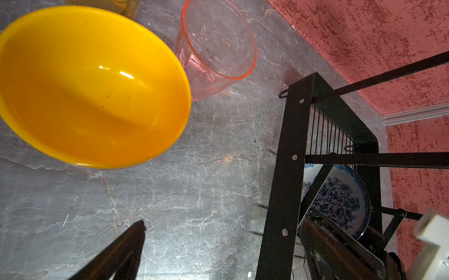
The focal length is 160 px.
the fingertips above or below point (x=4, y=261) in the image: Above.
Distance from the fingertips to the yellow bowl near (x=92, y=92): 16.0 cm.
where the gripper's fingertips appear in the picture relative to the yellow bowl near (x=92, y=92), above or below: Below.
